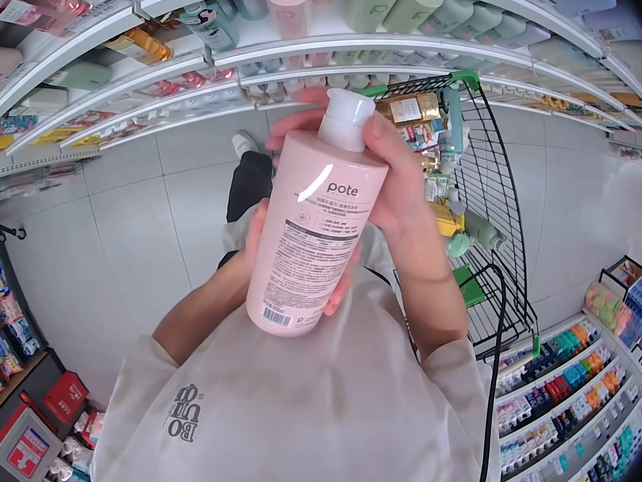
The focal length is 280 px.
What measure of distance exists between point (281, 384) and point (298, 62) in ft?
2.782

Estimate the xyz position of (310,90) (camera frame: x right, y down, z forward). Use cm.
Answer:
(-2.2, -59.1, 97.8)

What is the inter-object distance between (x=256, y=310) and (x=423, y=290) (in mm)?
190

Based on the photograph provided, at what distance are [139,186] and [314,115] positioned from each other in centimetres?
150.2

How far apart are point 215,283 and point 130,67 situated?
56.8 cm

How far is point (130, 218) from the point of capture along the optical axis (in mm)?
1352

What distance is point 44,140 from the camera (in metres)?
0.604

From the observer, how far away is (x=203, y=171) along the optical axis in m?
1.338

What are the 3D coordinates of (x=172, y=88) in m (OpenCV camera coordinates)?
(-0.484, -0.529, 0.736)

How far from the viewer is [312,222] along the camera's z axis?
18.6 cm

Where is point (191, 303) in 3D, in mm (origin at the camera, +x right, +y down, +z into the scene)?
(-164, 81, 321)

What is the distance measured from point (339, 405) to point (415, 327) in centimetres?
19.5

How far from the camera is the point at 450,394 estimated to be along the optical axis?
0.820ft

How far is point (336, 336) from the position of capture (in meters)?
0.259

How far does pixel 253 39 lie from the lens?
0.469 meters

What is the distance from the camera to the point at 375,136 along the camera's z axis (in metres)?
0.169

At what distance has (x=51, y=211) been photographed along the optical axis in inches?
52.31

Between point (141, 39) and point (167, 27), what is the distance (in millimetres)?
88
